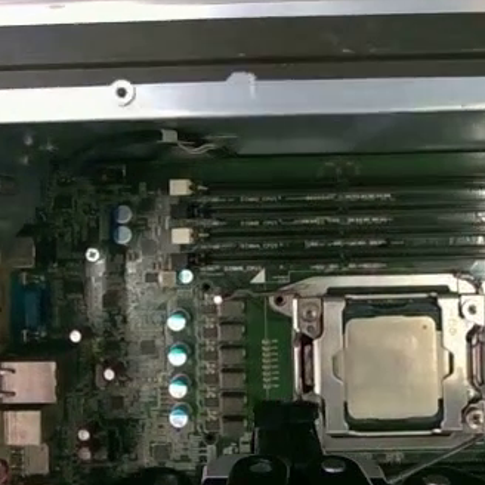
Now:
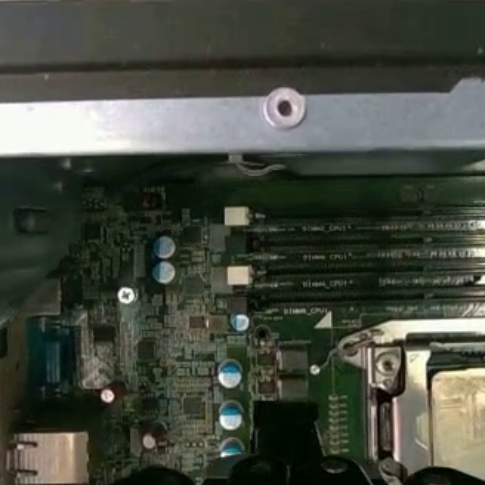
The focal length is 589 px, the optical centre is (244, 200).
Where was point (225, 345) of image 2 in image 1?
[175, 296]
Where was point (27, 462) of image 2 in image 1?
[7, 385]
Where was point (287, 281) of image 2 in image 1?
[227, 243]
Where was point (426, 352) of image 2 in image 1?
[342, 303]
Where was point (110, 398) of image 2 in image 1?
[77, 338]
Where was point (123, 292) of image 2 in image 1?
[90, 252]
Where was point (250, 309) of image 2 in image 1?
[193, 265]
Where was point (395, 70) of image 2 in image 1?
[192, 67]
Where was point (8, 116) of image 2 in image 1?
out of view
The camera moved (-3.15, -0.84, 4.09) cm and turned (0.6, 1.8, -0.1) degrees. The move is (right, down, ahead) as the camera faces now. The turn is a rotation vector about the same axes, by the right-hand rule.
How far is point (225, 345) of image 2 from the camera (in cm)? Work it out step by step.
In image 1: (175, 296)
Lens distortion: small
Without the rotation = (175, 296) rotated by (-0.6, -1.8, 0.1) degrees = (156, 303)
Disparity in x = 156 − 225 = -69 px
Pixels from centre = 156 − 244 = -88 px
Depth = (focal length × move right − pixels from centre × move ahead) ÷ disparity = (589 × (-3.15) − (-88) × 4.09) ÷ (-69) = (-1855.35 − (-359.92)) ÷ (-69) = -1495.43 ÷ (-69) = 21.7 cm
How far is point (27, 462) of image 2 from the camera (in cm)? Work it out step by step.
In image 1: (7, 385)
Lens distortion: small
Without the rotation = (7, 385) rotated by (-0.6, -1.8, 0.1) degrees = (-16, 394)
Disparity in y = 394 − 462 = -68 px
Pixels from centre = 394 − 200 = 194 px
Depth = (focal length × move down − pixels from centre × move ahead) ÷ disparity = (589 × (-0.84) − 194 × 4.09) ÷ (-68) = (-494.76 − 793.46) ÷ (-68) = -1288.22 ÷ (-68) = 18.9 cm
